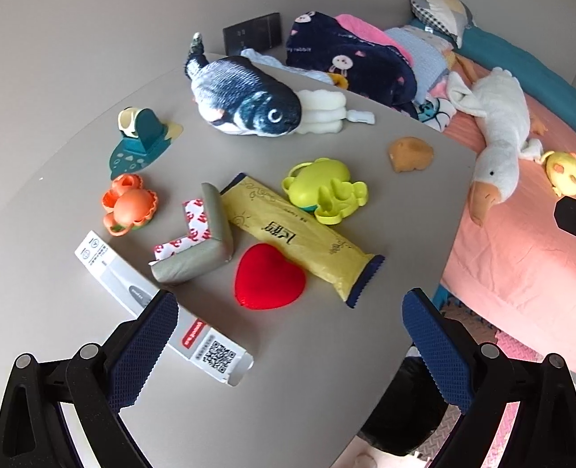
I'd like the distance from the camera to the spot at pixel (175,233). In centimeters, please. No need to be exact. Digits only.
22
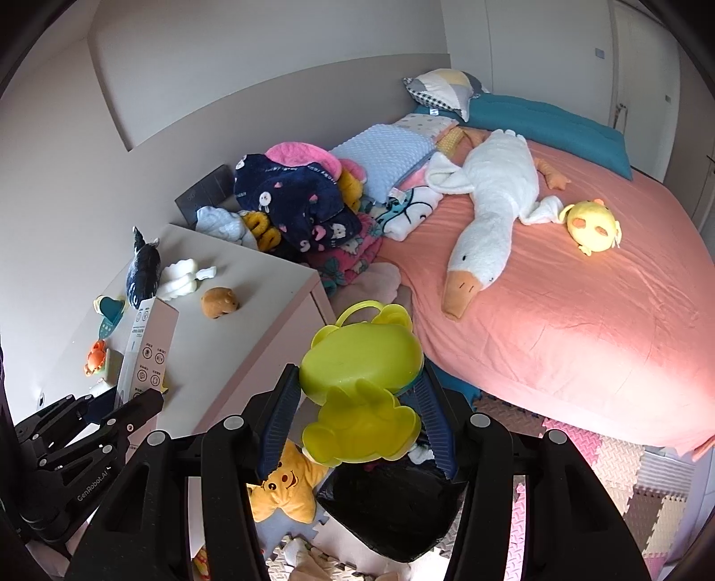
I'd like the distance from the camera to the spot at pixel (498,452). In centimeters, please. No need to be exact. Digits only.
6
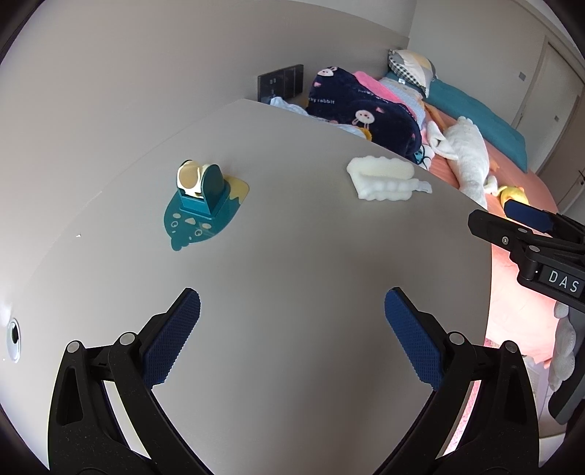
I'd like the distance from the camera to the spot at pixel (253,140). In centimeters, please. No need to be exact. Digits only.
29
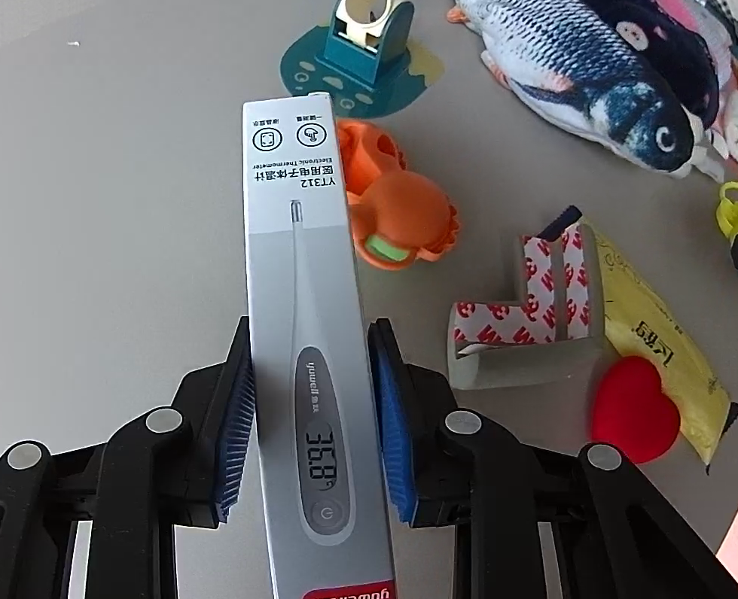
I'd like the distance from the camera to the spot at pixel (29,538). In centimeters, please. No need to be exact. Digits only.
5
